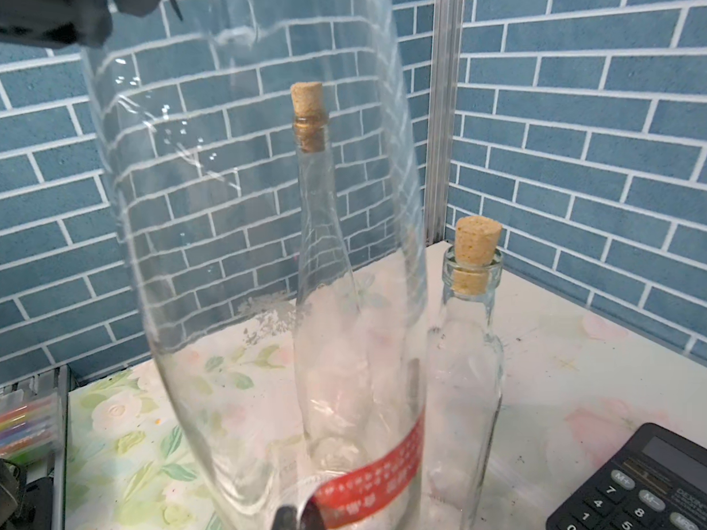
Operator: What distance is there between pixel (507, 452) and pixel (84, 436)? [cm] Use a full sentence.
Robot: A straight line from pixel (507, 452) to pixel (84, 436) would be 49.8 cm long.
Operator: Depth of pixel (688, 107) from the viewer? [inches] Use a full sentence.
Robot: The z-distance from the camera to pixel (688, 107) is 20.0 in.
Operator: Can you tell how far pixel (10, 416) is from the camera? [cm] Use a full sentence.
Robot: The camera sees pixel (10, 416) at a depth of 42.2 cm.
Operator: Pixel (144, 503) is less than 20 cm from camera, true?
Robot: no
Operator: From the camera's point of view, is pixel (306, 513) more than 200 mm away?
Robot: no
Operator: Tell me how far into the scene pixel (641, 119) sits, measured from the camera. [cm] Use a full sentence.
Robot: Seen from the camera, pixel (641, 119) lies at a depth of 54.7 cm.
